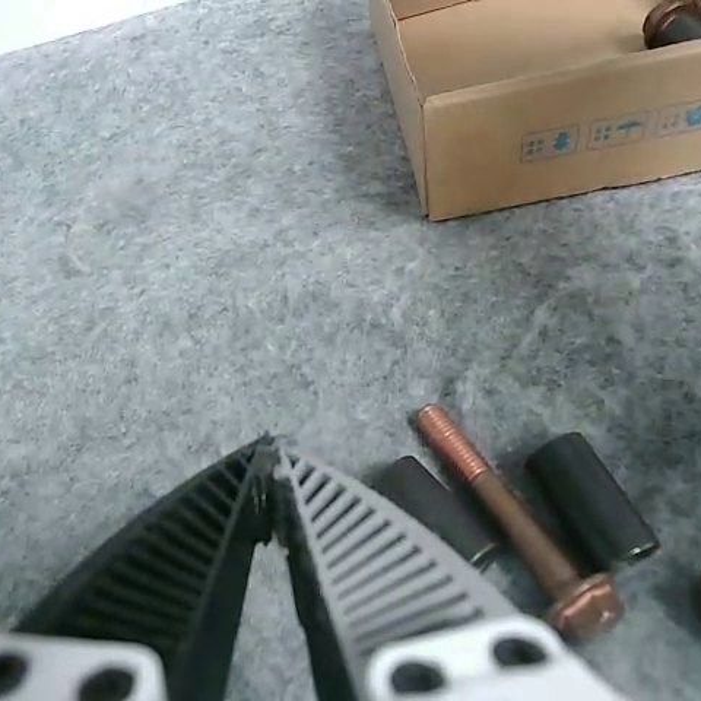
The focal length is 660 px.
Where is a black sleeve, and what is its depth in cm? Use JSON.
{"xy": [435, 507], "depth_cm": 17.2}
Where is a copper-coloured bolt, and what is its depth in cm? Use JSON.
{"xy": [510, 523], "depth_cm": 17.1}
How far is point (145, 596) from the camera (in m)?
0.088
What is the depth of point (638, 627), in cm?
15.9
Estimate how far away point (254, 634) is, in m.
0.175
